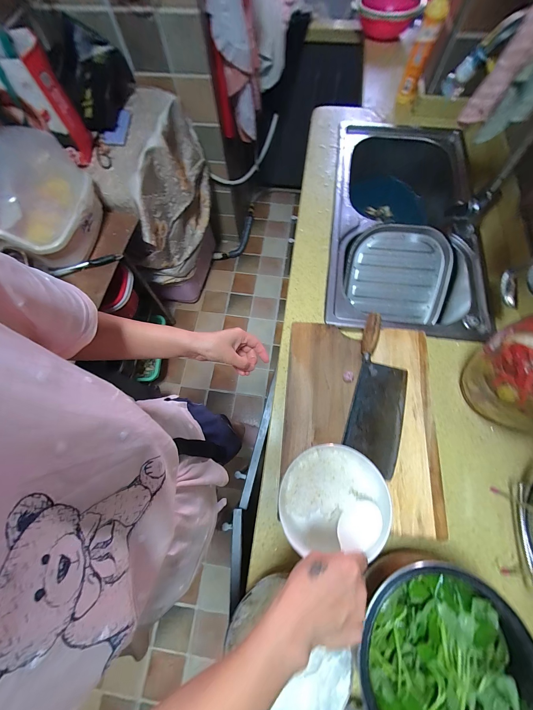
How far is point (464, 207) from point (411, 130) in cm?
43.2

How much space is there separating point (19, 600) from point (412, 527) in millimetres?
532

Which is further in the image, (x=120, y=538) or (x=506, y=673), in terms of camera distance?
(x=506, y=673)

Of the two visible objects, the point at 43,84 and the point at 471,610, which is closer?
the point at 471,610

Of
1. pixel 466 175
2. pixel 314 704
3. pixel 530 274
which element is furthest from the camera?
pixel 466 175

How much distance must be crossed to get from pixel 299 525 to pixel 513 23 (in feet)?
2.957

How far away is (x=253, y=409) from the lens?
1.413 meters

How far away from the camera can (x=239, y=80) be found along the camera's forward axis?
1.078 m

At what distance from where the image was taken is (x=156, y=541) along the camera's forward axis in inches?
11.31

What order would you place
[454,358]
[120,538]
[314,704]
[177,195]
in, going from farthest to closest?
[177,195] → [454,358] → [314,704] → [120,538]

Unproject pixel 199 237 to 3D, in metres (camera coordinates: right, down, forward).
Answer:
(-0.340, -0.597, 1.318)

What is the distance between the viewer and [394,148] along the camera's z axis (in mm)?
851

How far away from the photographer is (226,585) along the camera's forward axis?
1.169 metres

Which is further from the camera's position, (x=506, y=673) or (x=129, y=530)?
(x=506, y=673)

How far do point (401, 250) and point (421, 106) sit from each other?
1.599 feet

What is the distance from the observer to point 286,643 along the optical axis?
24.6 cm

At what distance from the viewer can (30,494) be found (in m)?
0.180

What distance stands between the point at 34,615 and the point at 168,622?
4.412 ft

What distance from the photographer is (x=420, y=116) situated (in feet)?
2.695

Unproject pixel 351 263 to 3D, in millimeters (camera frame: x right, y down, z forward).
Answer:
(252, -270, 764)

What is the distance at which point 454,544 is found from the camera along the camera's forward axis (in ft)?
1.565

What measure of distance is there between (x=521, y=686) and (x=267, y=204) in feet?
7.184

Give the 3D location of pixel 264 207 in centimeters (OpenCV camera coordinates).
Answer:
(-1.6, -107.8, 188.7)
